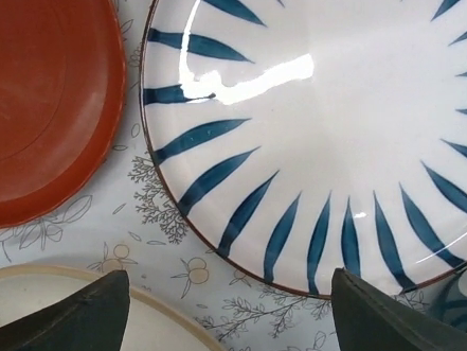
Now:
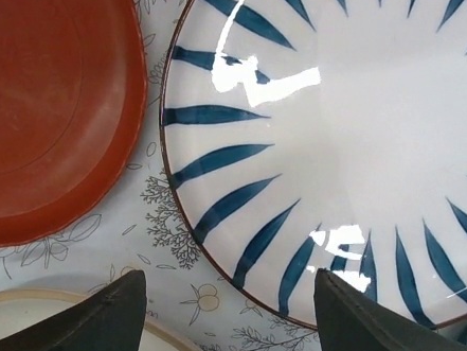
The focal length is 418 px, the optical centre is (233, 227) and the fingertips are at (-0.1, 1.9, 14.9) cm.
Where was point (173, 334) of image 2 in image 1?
[167, 306]
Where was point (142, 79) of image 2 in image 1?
[121, 62]
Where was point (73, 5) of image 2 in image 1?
out of view
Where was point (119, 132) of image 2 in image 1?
[103, 115]
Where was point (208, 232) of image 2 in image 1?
[192, 206]
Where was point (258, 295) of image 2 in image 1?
[245, 264]
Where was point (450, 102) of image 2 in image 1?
[419, 68]
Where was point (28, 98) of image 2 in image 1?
[16, 88]
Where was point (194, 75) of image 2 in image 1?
[170, 56]
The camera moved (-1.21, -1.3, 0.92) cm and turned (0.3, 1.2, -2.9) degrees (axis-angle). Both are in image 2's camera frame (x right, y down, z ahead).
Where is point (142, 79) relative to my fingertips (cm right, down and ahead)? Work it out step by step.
Same point in image 1: (121, 62)
Lens distortion: small
With the camera's turn undone = (121, 62) rotated by (-0.3, -1.2, 2.9) degrees = (120, 58)
Shift in x = 120 − 142 = -22 px
Pixels from centre = 120 − 233 = -113 px
Depth = (focal length × move right − pixels from centre × move ahead) / shift = (418 × (-1.21) − (-113) × 0.92) / (-22) = (-505.78 − (-103.96)) / (-22) = -401.82 / (-22) = 18.3 cm
Right of the camera = (x − centre x) × depth / focal length = (142 − 233) × 18.3 / 418 = -4.0 cm
Down from the camera = (y − centre y) × depth / focal length = (79 − 227) × 18.3 / 418 = -6.5 cm
From the fingertips = (right, down, depth) − fingertips = (-4.0, -6.5, 18.3) − (-0.1, 1.9, 14.9) = (-3.9, -8.4, 3.4) cm
If I closed now, would that point be between the fingertips? no
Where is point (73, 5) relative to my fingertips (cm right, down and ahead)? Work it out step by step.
Same point in image 1: out of view, so can't triangulate
Depth by eye ≈ 18.8 cm
Right of the camera ≈ -7.3 cm
Down from the camera ≈ -10.1 cm
From the fingertips = (right, down, depth) − fingertips = (-7.3, -10.1, 18.8) − (-0.1, 1.9, 14.9) = (-7.2, -12.0, 3.9) cm
If I closed now, would that point be between the fingertips? no
